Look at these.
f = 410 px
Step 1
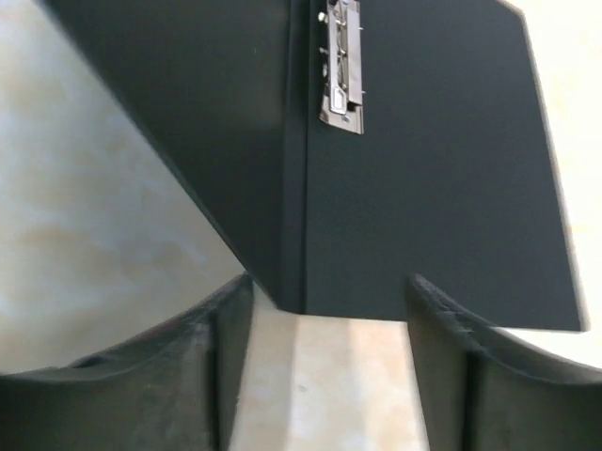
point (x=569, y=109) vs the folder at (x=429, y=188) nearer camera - The folder at (x=429, y=188)
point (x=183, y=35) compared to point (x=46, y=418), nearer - Point (x=46, y=418)
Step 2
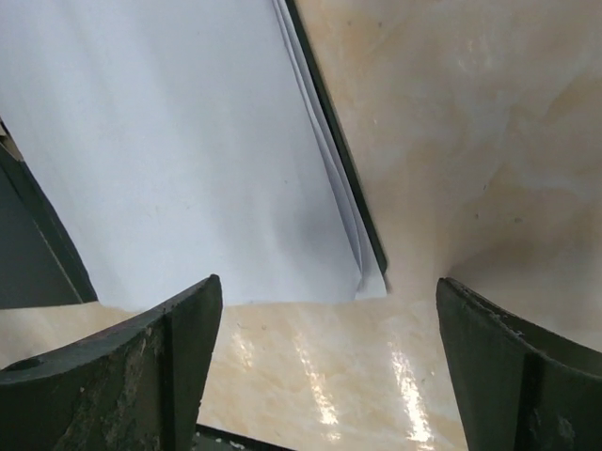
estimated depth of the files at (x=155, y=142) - 193 mm
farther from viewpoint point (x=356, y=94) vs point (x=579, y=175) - Point (x=356, y=94)
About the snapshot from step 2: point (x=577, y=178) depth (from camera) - 105 mm
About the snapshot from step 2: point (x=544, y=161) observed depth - 108 mm
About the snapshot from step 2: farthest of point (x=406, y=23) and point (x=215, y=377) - Point (x=215, y=377)
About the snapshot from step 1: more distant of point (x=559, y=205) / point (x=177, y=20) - Point (x=559, y=205)
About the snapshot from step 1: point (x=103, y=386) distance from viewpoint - 55 mm
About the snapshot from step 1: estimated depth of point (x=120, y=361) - 77 mm
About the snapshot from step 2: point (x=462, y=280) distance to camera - 138 mm
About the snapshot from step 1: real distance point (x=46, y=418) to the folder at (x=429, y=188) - 232 mm
